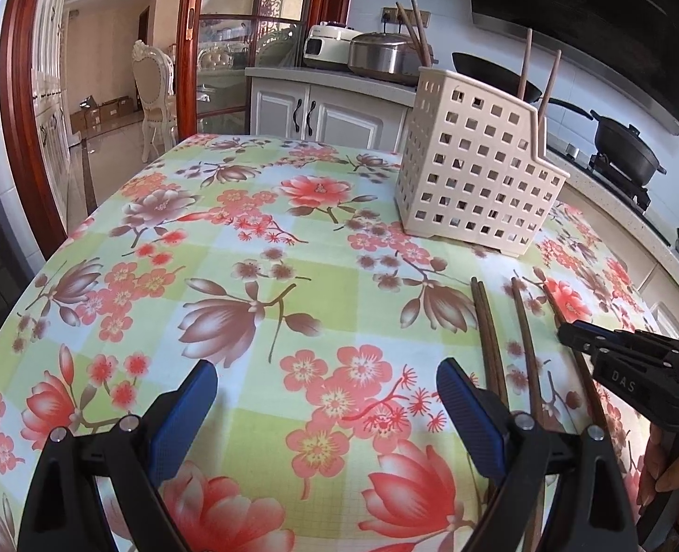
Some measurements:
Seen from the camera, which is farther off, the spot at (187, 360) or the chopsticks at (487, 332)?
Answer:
I think the chopsticks at (487, 332).
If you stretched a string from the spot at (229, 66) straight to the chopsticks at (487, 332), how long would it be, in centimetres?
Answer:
Straight line: 146.6 centimetres.
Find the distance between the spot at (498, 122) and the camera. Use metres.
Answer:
It's 0.176 metres away.
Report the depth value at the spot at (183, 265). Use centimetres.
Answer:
It's roughly 18.8 centimetres from the lens.
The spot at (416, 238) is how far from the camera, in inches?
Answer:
10.1 inches.
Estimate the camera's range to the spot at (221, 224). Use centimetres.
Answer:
Roughly 23.1 centimetres.
